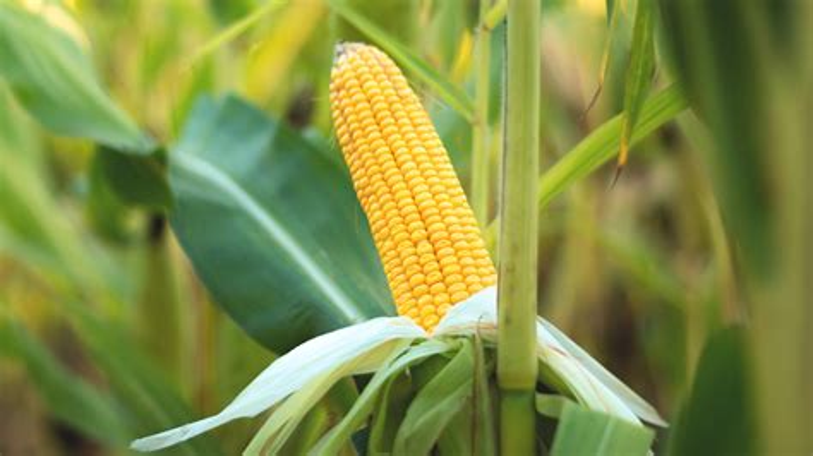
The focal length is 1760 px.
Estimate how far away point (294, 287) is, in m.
1.08
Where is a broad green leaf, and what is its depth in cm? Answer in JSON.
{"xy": [271, 227], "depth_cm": 114.3}
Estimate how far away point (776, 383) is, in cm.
60.9
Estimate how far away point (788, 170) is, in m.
0.61
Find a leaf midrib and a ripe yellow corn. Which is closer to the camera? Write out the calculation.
Leaf midrib: pixel (271, 232), depth ≈ 113.7 cm
Ripe yellow corn: pixel (407, 187), depth ≈ 91.9 cm
Depths: 91.9 < 113.7
Answer: ripe yellow corn
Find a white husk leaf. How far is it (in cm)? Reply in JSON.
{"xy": [295, 372], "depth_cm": 85.2}
